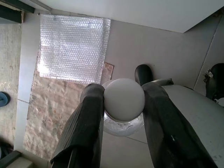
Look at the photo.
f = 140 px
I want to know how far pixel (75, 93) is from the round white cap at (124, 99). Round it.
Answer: 64 centimetres.
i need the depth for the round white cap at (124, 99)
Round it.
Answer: 9 centimetres.
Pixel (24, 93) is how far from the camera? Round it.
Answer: 77 centimetres.
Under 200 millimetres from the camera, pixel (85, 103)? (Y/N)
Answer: Y.
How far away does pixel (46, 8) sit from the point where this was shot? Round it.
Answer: 61 centimetres.
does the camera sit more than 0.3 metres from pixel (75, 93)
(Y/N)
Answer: Y.
